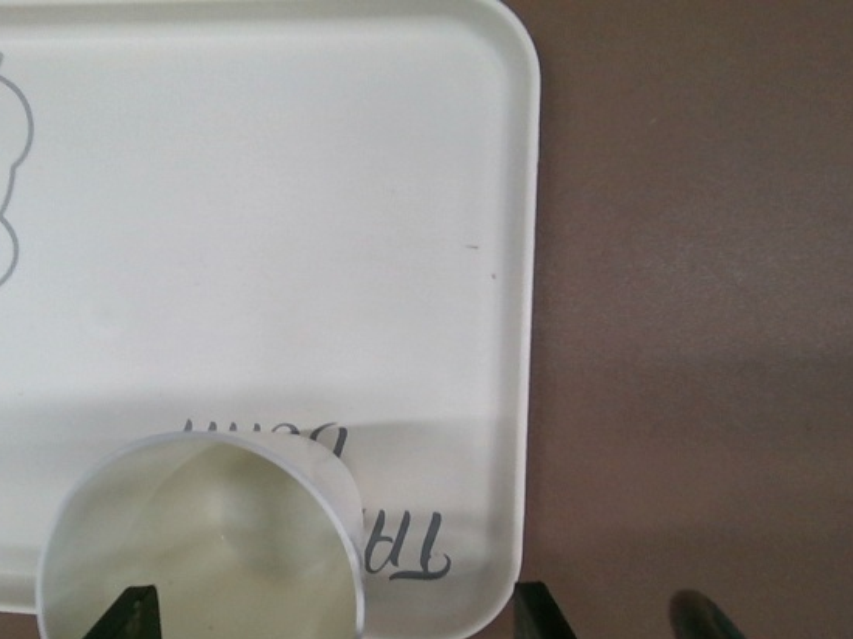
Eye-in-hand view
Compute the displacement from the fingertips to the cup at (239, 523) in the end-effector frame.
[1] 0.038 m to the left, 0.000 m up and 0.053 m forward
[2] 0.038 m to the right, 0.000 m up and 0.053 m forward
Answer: [1] 0.038 m to the left, 0.000 m up and 0.053 m forward
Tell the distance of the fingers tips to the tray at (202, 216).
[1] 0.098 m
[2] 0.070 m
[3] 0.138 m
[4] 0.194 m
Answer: [3] 0.138 m
